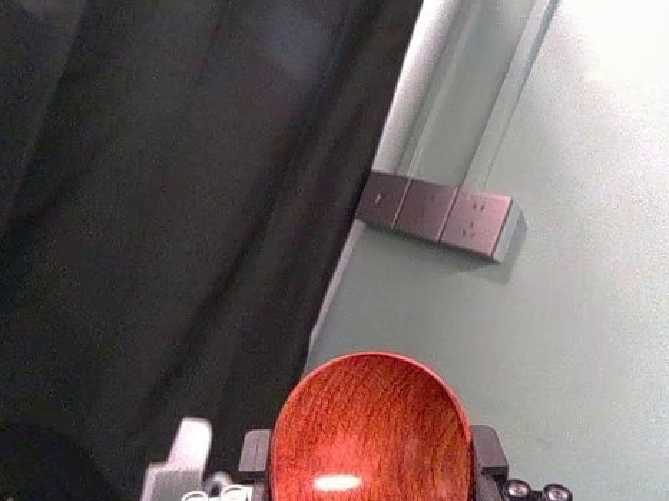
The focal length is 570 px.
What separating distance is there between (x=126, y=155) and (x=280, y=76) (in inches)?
10.03

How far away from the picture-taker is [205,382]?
842 mm

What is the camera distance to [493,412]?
0.733 m

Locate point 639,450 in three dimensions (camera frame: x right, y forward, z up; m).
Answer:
(0.340, 0.629, -0.223)

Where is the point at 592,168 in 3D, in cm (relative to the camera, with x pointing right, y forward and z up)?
(34.0, 74.1, 10.9)

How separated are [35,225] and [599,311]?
69.8cm

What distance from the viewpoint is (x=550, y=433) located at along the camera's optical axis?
0.687m

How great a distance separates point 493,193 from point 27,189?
596 mm

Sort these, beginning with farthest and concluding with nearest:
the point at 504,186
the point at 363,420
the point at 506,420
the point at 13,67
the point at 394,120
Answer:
1. the point at 394,120
2. the point at 504,186
3. the point at 506,420
4. the point at 13,67
5. the point at 363,420

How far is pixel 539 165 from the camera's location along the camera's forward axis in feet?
2.573

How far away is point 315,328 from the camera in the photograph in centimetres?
93.4

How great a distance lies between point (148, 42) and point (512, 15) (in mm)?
552

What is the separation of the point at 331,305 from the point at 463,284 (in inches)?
9.11

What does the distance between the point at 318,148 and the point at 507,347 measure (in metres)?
0.405

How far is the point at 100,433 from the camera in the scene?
775 millimetres

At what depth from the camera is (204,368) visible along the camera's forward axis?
0.838 metres

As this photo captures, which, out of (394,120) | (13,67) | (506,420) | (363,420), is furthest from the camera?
(394,120)

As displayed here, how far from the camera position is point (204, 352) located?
2.748 feet

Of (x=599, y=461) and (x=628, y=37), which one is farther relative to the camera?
(x=628, y=37)

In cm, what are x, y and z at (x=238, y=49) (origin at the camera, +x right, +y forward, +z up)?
(-13.5, 78.9, 28.4)

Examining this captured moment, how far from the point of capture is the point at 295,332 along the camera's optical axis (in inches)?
35.92

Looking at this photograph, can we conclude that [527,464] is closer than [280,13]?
Yes

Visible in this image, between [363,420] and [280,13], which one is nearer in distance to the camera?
[363,420]
